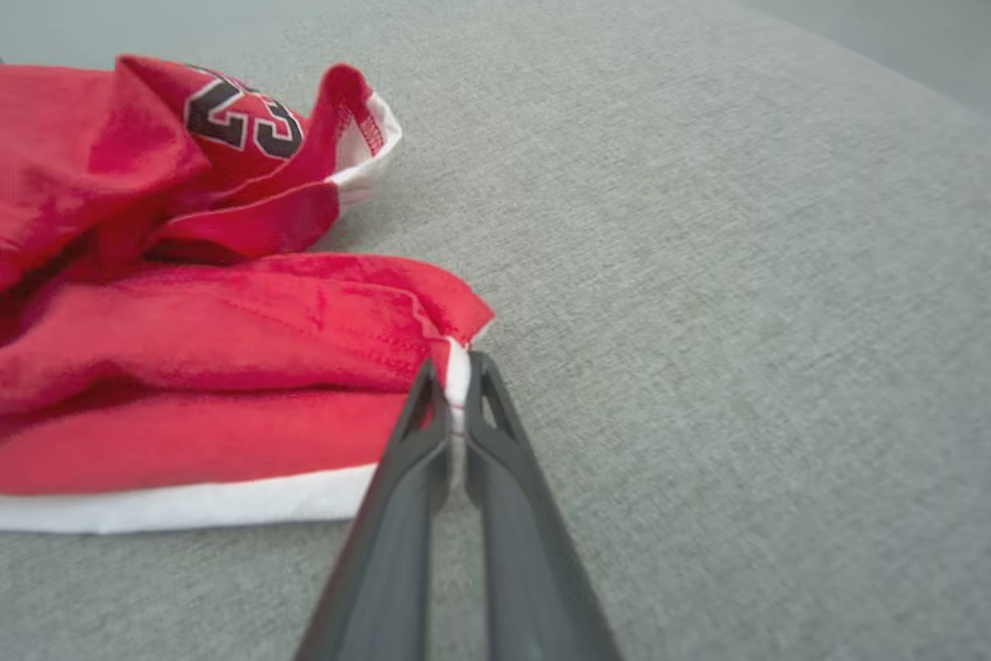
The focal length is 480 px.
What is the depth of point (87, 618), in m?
0.106
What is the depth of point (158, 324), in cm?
11.5
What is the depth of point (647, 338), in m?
0.128
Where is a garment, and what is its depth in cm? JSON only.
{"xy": [106, 369], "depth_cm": 11.1}
